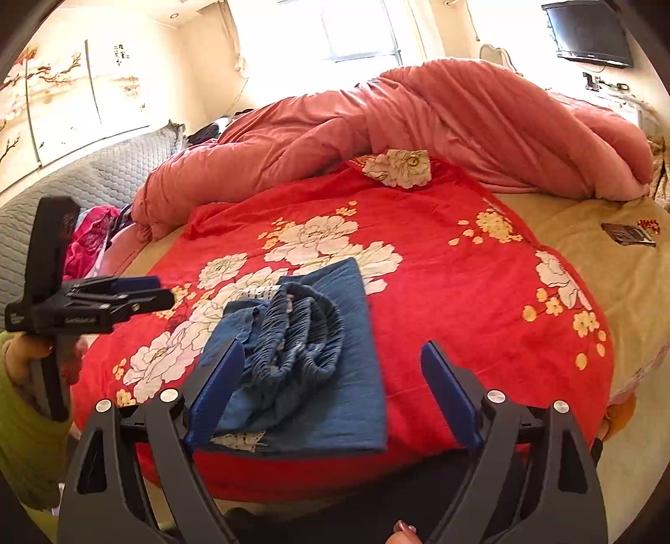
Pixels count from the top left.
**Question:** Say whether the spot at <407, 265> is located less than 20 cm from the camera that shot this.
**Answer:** no

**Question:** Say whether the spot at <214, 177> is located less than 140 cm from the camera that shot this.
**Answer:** yes

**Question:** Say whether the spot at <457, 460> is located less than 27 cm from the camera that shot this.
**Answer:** yes

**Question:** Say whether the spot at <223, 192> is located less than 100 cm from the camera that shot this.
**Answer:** yes

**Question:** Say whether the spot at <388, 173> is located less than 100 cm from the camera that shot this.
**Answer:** yes

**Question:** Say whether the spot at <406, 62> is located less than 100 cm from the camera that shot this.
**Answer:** no

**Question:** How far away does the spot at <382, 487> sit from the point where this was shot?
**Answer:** 14.8 cm, roughly.

